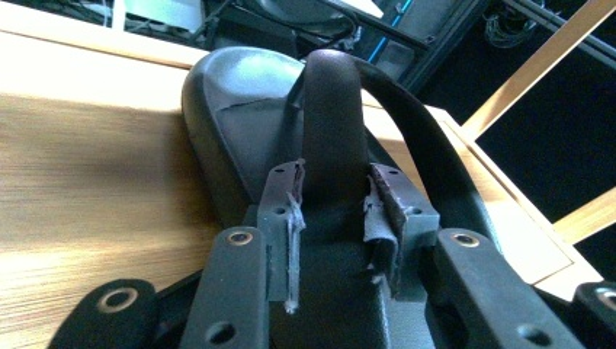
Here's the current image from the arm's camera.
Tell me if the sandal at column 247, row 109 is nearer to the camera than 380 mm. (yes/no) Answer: yes
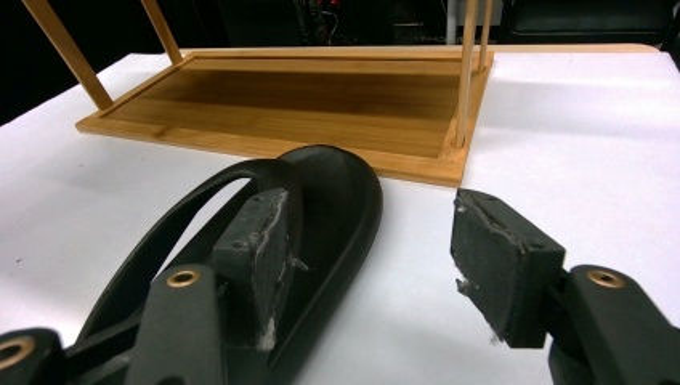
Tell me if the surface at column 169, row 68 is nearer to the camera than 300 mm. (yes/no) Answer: no
